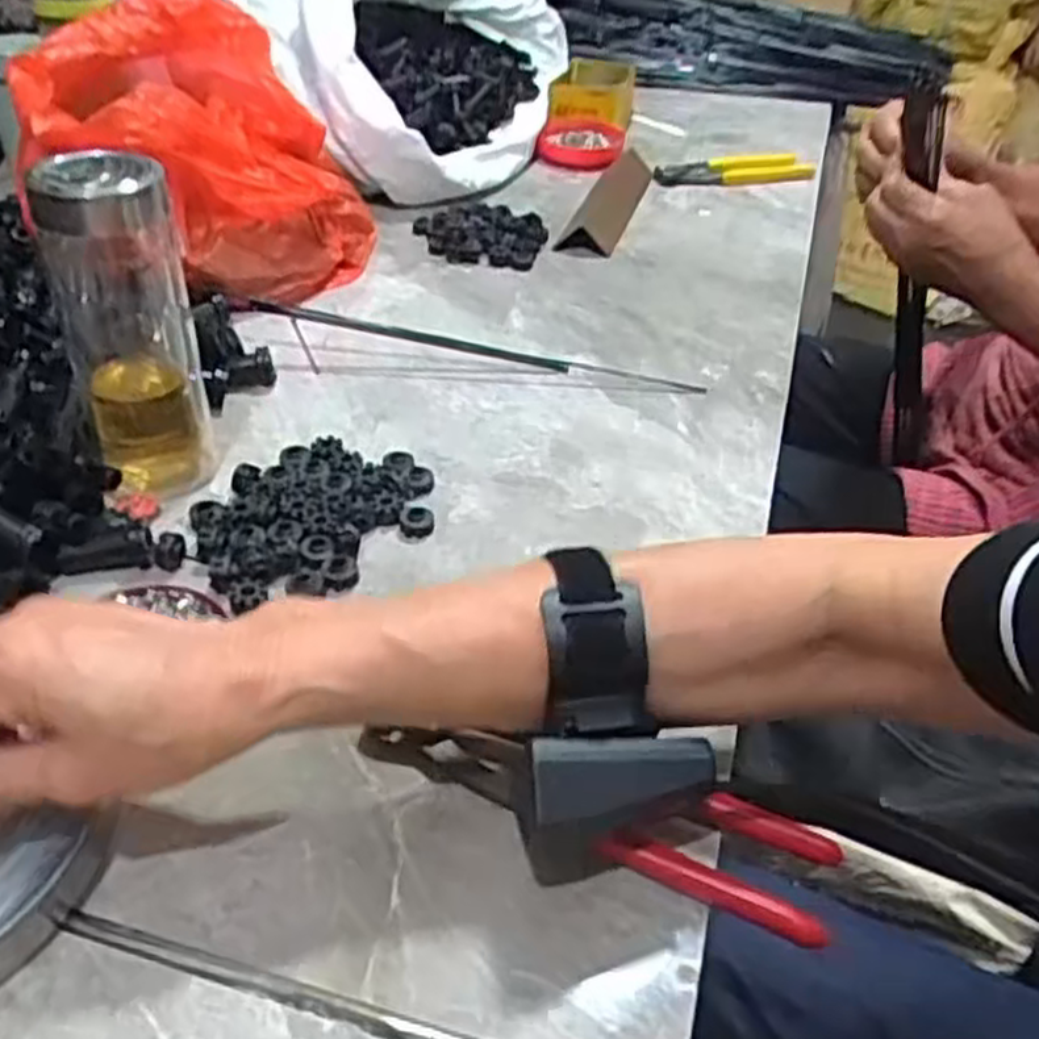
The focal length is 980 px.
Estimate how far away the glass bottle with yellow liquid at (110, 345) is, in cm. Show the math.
Endpoints: (87, 150), (161, 500)
True size ≈ 19.1 cm
Apparent size = √((161 − 87)² + (500 − 150)²) = 358 px
Depth = focal length × true size ÷ apparent size = 980 × 19.1 ÷ 358 = 52.3 cm
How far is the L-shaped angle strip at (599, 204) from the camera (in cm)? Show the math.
Endpoints: (634, 149), (570, 250)
True size ≈ 11.1 cm
Apparent size = √((634 − 570)² + (250 − 149)²) = 120 px
Depth = focal length × true size ÷ apparent size = 980 × 11.1 ÷ 120 = 90.7 cm
